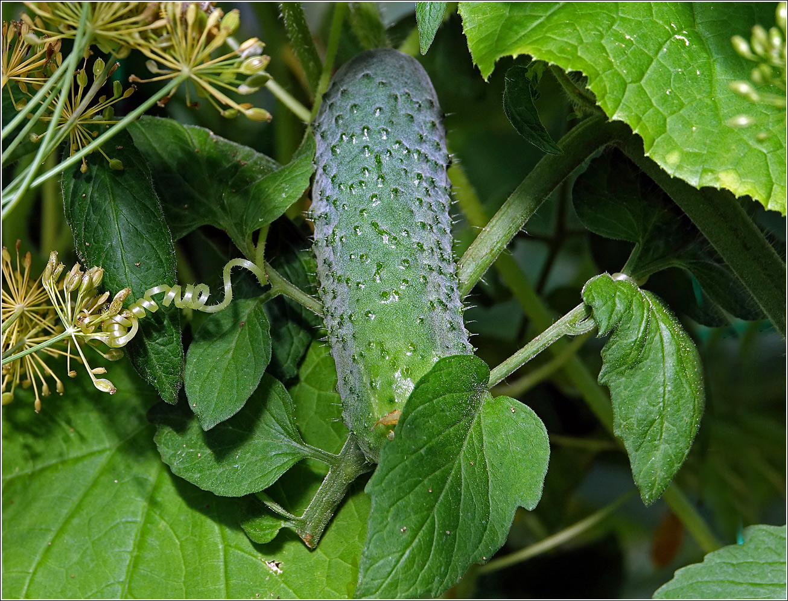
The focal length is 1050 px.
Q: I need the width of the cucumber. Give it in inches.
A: approximately 1.4 inches
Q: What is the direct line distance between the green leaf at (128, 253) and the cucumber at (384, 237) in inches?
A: approximately 2.6 inches
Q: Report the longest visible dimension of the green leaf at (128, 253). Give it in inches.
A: approximately 2.5 inches
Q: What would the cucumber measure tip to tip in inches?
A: approximately 4.2 inches
